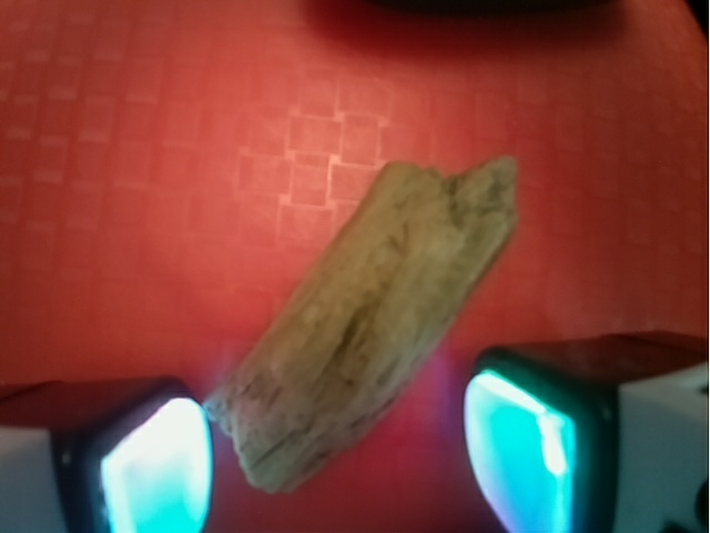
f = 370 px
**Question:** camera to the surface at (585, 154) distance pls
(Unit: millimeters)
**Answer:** 85 mm

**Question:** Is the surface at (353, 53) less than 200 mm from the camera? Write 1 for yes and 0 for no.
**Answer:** 1

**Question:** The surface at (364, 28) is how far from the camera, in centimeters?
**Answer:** 8.3 cm

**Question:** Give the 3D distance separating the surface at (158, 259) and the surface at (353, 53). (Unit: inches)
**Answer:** 2.5 in

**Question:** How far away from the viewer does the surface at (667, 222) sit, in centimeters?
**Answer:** 8.6 cm

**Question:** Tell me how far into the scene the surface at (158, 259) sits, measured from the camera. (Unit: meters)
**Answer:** 0.079 m

